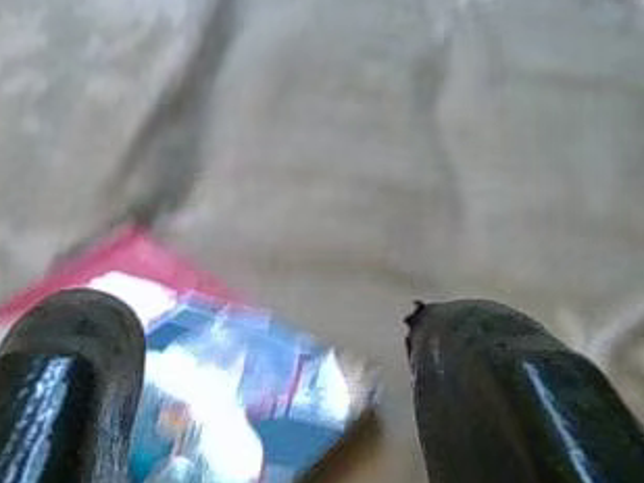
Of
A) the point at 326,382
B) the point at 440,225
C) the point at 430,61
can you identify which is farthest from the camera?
the point at 430,61

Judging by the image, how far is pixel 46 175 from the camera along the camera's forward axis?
377 millimetres

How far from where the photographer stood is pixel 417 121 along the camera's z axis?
0.447m

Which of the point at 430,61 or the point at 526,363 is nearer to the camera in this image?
the point at 526,363

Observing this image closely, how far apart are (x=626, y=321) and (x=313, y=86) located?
0.205 metres

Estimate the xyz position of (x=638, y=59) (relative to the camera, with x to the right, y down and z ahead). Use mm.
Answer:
(184, -105, 517)

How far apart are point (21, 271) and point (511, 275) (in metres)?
0.205

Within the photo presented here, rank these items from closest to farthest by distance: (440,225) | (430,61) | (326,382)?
(326,382), (440,225), (430,61)

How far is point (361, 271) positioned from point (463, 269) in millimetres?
45

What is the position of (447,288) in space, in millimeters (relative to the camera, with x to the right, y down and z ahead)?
(52, 20, 354)

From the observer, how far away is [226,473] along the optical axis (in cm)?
25.6

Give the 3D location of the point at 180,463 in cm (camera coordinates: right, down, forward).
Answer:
(-4.5, 7.1, 25.7)

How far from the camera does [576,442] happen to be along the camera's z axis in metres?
0.066

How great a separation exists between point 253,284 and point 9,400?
276 mm

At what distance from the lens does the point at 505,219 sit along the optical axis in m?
0.394

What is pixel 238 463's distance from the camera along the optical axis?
0.854 feet

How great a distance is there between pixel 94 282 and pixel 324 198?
0.392 feet

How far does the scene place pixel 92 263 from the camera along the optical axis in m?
0.330

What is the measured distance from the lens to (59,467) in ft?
0.199

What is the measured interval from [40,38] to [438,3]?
9.62 inches

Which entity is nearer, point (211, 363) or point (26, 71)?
point (211, 363)

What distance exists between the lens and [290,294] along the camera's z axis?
33.8 cm

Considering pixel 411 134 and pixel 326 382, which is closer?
pixel 326 382
